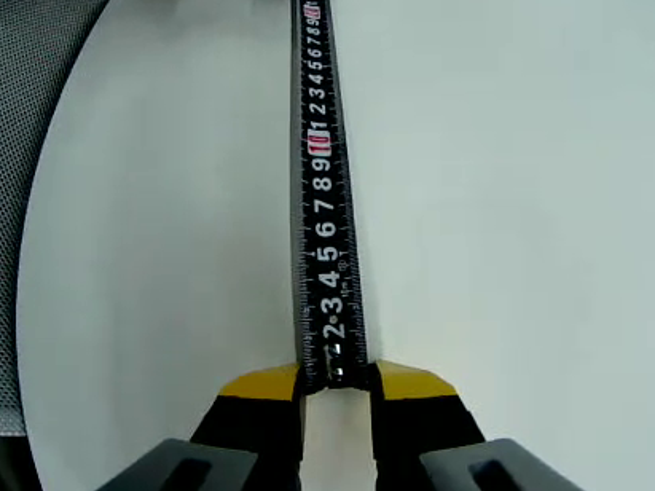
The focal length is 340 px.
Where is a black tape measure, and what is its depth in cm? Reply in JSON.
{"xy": [327, 278], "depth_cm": 12.5}
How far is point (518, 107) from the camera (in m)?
0.17
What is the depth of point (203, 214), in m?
0.15
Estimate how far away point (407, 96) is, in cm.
17.2
